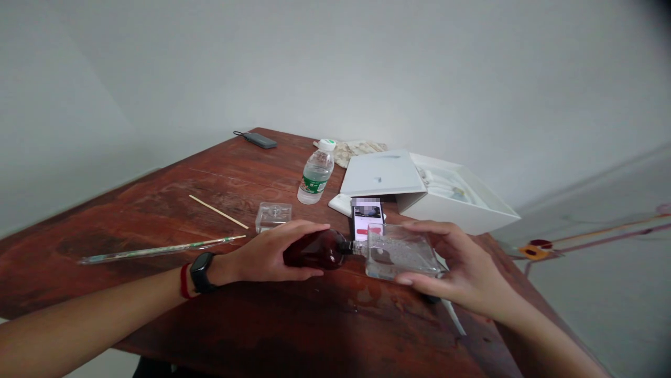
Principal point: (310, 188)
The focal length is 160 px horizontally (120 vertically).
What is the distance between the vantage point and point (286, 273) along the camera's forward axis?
0.719 ft

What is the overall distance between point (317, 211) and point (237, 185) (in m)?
0.246

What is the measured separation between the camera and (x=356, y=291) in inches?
11.26

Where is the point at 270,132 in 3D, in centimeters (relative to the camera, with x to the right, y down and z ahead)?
(-20.6, -38.2, 84.2)

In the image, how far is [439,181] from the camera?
1.784ft

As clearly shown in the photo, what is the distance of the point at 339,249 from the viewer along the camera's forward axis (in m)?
0.235

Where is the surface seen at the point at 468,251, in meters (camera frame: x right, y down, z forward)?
(0.160, 0.084, 0.165)

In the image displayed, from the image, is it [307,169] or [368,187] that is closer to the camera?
[307,169]

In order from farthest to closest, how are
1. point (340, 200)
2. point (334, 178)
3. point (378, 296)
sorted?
1. point (334, 178)
2. point (340, 200)
3. point (378, 296)

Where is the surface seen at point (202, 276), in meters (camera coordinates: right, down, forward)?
(-0.136, 0.148, 0.206)

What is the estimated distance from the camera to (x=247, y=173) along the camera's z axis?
516 millimetres

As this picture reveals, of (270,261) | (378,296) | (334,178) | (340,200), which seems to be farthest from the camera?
(334,178)

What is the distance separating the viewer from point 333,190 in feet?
1.689

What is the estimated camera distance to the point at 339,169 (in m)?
0.624

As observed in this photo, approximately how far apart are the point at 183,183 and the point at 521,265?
1.875 metres

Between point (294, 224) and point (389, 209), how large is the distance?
35.6cm

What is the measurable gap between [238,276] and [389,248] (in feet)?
0.697

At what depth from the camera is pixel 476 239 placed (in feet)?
1.421

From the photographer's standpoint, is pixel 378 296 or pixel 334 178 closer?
pixel 378 296

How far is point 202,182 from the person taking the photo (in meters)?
0.446

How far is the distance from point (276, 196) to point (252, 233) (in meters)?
0.147

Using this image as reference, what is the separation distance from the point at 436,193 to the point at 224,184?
2.046ft
